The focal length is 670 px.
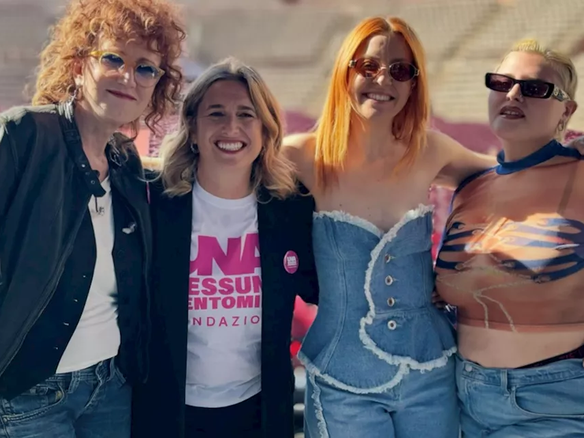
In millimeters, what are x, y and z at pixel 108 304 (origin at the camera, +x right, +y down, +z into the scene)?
(-473, 221, 1769)

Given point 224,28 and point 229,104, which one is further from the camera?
point 224,28

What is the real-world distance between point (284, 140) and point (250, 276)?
0.50m

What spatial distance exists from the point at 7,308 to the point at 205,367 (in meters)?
0.55

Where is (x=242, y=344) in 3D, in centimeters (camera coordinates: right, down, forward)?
(-14, 35, 188)

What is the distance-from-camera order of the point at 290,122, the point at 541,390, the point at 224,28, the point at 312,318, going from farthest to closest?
1. the point at 224,28
2. the point at 290,122
3. the point at 312,318
4. the point at 541,390

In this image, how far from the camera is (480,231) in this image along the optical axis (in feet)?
5.88

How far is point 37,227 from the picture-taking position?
1596mm

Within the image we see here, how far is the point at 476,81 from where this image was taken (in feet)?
74.9

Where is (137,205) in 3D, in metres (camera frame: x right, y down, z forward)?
(-0.41, -0.04, 1.81)

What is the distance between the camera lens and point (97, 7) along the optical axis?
171 centimetres

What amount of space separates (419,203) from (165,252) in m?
0.74

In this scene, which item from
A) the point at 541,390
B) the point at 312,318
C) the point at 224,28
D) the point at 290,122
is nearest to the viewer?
the point at 541,390

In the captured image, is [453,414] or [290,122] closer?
[453,414]

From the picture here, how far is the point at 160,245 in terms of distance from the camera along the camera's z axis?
1.88 m

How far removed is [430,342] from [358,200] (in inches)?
17.5

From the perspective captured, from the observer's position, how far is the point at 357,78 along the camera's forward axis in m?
1.88

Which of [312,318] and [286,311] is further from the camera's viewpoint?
[312,318]

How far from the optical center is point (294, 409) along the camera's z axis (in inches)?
87.9

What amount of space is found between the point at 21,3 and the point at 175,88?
36777mm

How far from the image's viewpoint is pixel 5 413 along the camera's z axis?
1608 millimetres

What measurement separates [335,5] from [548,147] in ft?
110

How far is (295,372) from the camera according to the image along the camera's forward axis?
2551 millimetres
